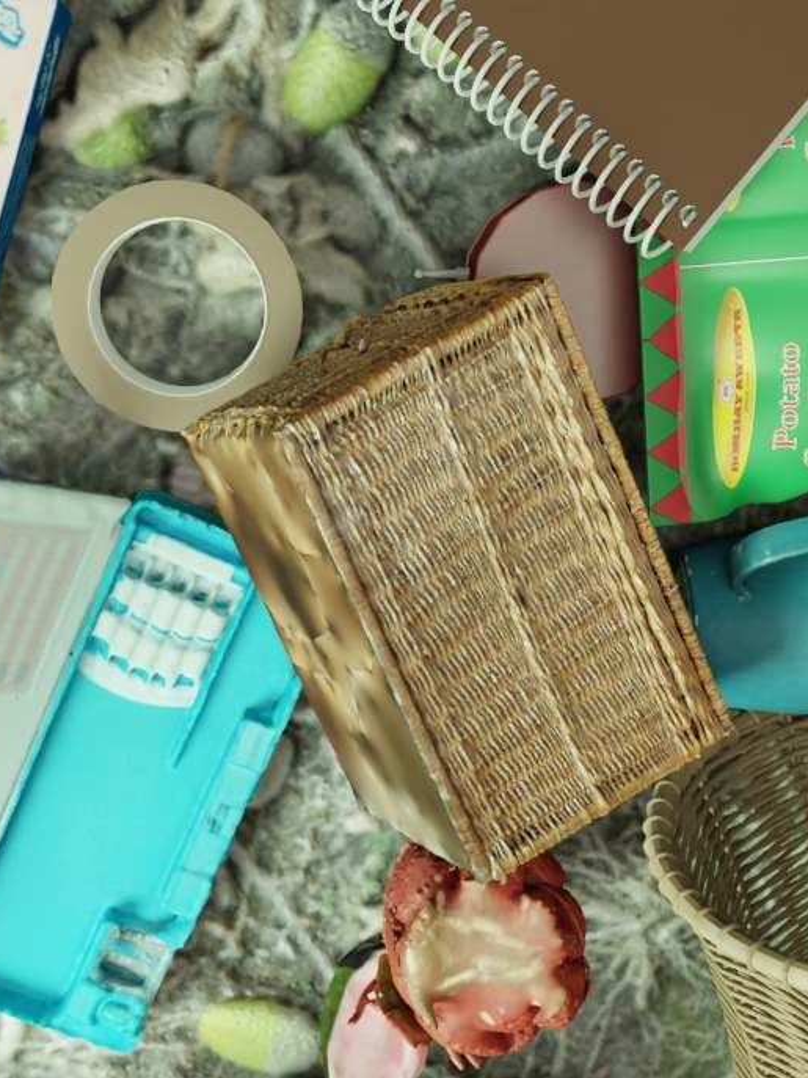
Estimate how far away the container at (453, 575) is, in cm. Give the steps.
Endpoints: (357, 316), (592, 822)
Physical size ~ 20.5 cm
Apparent size = sqrt((592 - 357)**2 + (822 - 316)**2) = 558 px
Focal length ~ 1440 px
Depth = focal length * physical size / apparent size = 1440 * 20.5 / 558 = 52.9 cm
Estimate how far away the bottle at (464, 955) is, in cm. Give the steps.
Endpoints: (367, 986), (591, 986)
Physical size ~ 9.0 cm
Apparent size = 591 - 367 = 224 px
Depth = focal length * physical size / apparent size = 1440 * 9.0 / 224 = 57.9 cm
